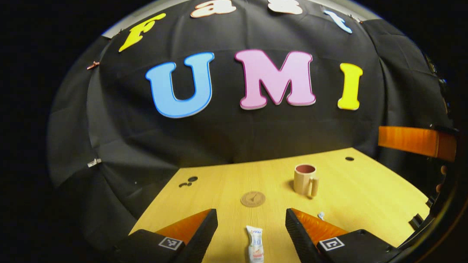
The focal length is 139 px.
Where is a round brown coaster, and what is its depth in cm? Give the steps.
Position in the image: (253, 200)
Opposite edges: (240, 202), (265, 197)
Size in the image = √((265 - 240)² + (202 - 197)²) = 25 px
Real size ≈ 8.8 cm
Depth = focal length × real size / size in the image = 139 × 8.8 / 25 = 48.9 cm
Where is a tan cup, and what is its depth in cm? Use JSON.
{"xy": [305, 179], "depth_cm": 42.4}
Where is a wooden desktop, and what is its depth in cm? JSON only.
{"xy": [366, 199], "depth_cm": 33.7}
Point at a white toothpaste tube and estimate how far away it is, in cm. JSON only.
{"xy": [255, 248], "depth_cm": 24.7}
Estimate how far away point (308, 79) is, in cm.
52.5
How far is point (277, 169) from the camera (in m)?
0.626
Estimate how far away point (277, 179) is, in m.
0.558
